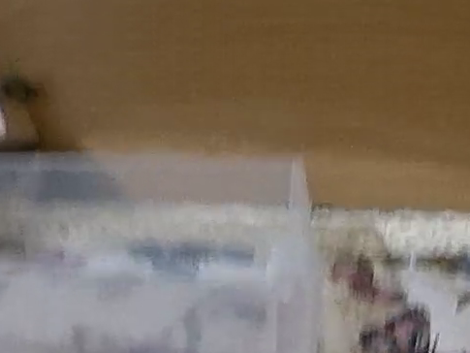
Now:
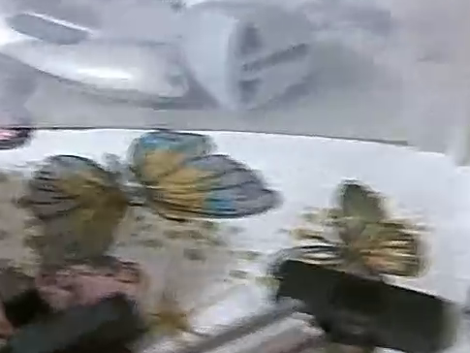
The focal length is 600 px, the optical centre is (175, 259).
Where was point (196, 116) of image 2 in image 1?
out of view
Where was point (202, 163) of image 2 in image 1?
out of view
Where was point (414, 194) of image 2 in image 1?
out of view
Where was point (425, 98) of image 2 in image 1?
out of view
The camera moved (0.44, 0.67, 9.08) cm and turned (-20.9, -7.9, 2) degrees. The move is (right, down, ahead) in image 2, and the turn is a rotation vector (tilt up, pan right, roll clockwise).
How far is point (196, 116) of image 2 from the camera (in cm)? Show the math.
In image 1: out of view, so can't triangulate
Estimated depth ≈ 19.5 cm
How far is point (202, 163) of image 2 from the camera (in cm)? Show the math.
In image 1: out of view, so can't triangulate
Estimated depth ≈ 18.5 cm
